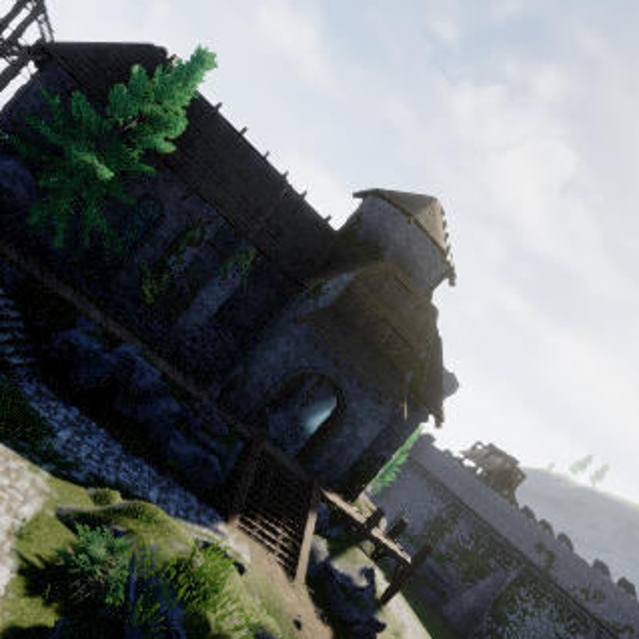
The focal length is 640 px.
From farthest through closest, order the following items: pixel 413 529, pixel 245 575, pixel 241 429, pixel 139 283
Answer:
pixel 413 529 > pixel 139 283 > pixel 241 429 > pixel 245 575

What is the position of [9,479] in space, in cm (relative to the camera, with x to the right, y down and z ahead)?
(-586, 314, 1264)

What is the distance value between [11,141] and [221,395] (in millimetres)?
10902

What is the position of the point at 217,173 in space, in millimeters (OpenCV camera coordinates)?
(-3993, -5703, 28630)

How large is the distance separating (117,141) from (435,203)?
49.1 ft

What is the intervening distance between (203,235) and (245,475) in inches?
428

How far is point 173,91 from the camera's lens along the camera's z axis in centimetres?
2476

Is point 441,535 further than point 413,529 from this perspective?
No

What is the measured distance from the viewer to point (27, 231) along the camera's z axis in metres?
24.0

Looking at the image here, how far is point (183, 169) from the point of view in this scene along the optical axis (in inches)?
1093

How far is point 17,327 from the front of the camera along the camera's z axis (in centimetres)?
2000

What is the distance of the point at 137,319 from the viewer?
27.9m

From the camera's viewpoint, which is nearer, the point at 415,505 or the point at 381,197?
the point at 381,197

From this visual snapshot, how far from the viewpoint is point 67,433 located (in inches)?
692

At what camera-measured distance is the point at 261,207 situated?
2930 centimetres

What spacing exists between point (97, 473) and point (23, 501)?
4.42m

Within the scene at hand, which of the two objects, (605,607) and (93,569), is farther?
(605,607)

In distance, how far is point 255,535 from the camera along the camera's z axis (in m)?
20.8

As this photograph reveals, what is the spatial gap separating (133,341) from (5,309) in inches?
202

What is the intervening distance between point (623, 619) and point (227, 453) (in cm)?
2893

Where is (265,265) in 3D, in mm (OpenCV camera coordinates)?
(-2183, -2109, 29177)

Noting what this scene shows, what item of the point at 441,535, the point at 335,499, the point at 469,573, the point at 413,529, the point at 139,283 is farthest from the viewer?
the point at 413,529

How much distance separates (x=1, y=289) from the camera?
65.6 feet
